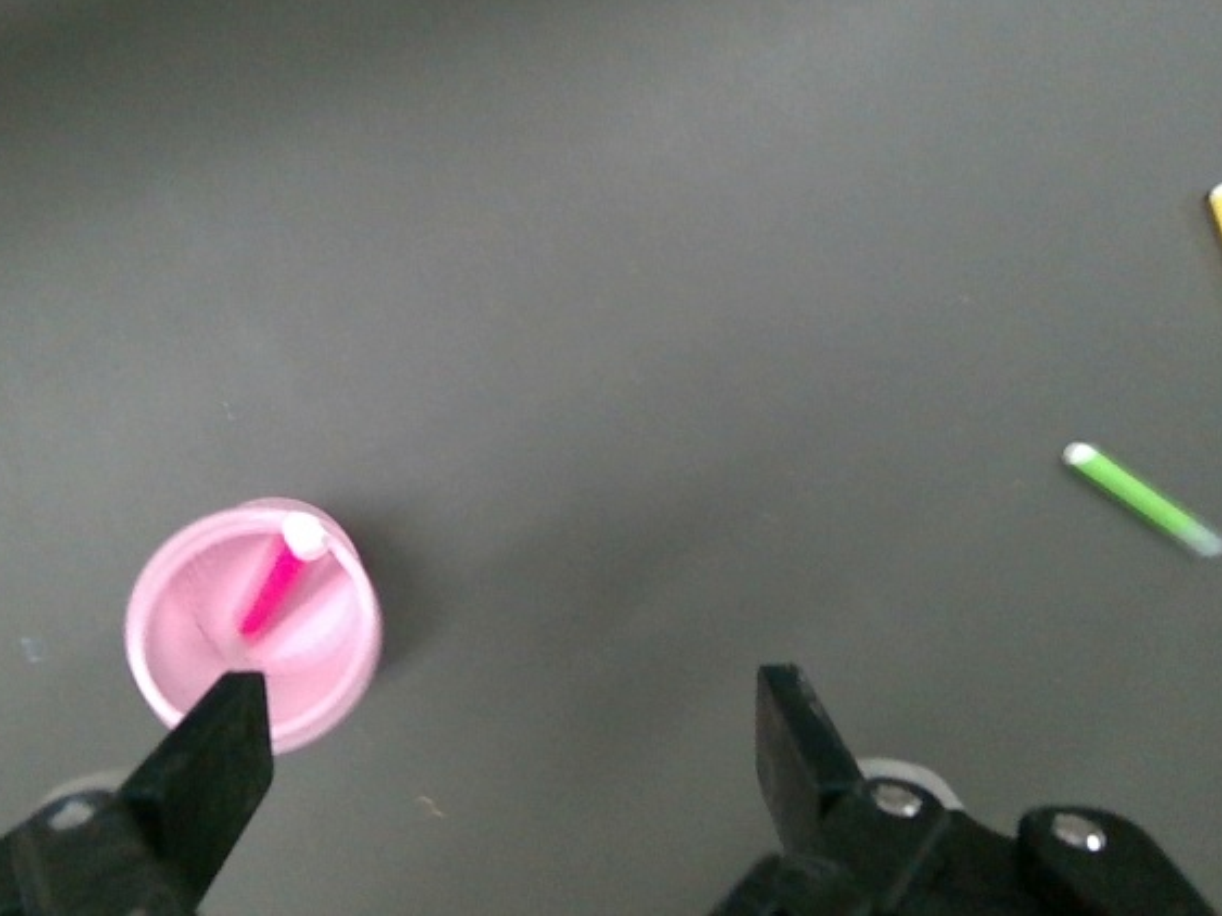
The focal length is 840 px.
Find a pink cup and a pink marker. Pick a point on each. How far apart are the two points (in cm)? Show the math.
Pink cup: pixel (198, 589), depth ≈ 36.2 cm
Pink marker: pixel (304, 541), depth ≈ 37.1 cm
Gap in the image plane ≈ 4.8 cm
Depth gap = 37.1 - 36.2 = 0.9 cm
Straight-line distance = √(gap in the image plane² + depth gap²) = √(4.8² + 0.9²) = 4.9 cm
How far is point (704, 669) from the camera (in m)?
0.45
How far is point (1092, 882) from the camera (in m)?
0.09
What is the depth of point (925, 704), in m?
0.48
